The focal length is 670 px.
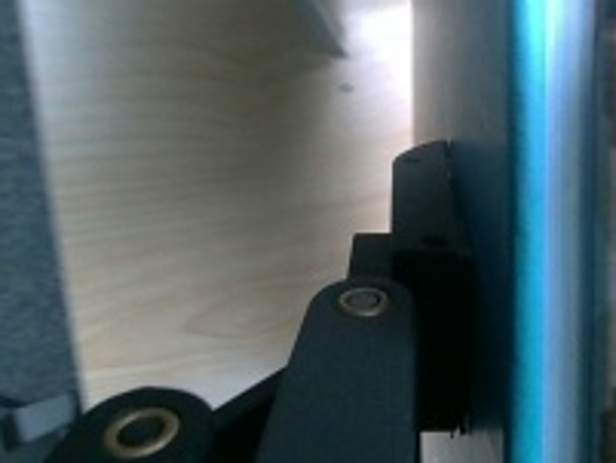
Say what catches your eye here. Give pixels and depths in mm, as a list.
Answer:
- book (553, 53): 57 mm

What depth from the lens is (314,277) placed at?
343mm

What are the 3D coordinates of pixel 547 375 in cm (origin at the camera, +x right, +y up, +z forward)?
(2.2, -1.3, 5.9)

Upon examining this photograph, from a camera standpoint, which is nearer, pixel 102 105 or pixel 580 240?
pixel 580 240

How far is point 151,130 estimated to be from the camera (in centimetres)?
31.8

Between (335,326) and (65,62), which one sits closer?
(335,326)

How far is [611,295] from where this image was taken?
0.058 metres

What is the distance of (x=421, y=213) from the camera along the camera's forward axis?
0.293 ft

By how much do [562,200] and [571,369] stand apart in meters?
0.016

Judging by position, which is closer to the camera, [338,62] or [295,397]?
[295,397]

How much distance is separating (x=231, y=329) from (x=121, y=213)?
0.244ft

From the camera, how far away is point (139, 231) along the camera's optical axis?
319 millimetres

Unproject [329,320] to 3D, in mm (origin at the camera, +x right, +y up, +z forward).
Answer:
(3, -10, 73)

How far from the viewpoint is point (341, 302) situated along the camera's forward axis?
0.076 meters

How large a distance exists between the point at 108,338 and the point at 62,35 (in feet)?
0.444

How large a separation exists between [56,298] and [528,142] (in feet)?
3.062

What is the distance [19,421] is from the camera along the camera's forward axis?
0.410 meters

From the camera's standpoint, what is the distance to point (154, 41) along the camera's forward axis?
0.317 meters
